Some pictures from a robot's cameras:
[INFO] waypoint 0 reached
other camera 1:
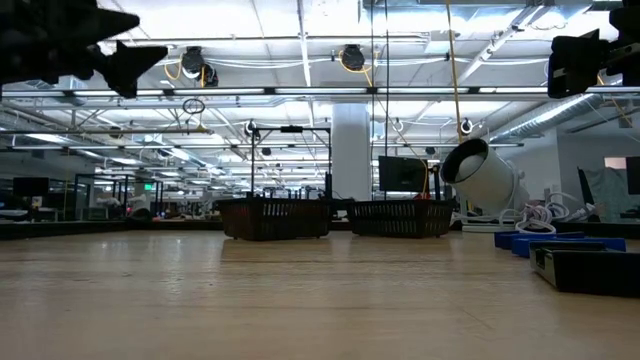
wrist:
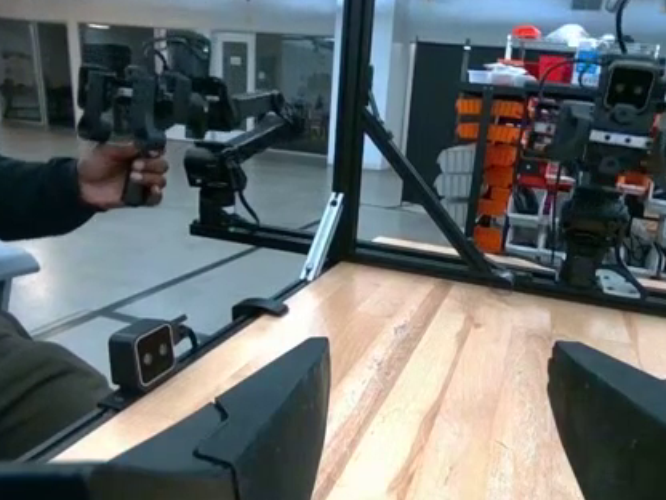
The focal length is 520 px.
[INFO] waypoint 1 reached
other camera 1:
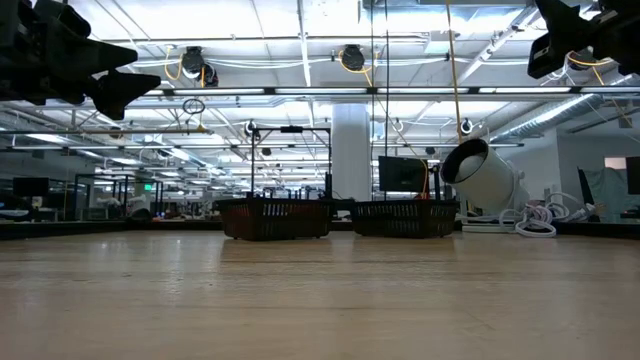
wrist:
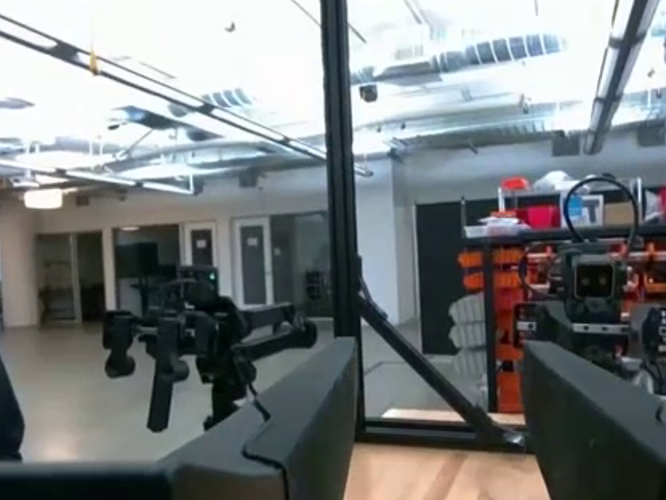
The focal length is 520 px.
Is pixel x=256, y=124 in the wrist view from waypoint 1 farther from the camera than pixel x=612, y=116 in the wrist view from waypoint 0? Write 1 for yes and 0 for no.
1
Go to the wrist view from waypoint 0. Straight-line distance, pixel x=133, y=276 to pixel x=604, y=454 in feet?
10.5 feet.
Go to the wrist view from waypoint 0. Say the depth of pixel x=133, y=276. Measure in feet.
10.0 feet.
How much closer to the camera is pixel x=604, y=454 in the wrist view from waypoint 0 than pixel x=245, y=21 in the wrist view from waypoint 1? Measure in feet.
11.5 feet.
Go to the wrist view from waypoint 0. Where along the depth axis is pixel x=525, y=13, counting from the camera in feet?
13.9 feet.
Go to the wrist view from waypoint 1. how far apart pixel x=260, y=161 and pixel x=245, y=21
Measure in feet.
6.5 feet.
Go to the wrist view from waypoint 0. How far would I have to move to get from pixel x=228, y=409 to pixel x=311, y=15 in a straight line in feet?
17.2 feet.
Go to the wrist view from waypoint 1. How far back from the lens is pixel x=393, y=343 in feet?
2.7 feet.
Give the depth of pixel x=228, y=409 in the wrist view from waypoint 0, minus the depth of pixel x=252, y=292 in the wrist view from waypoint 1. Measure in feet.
-17.3 feet.
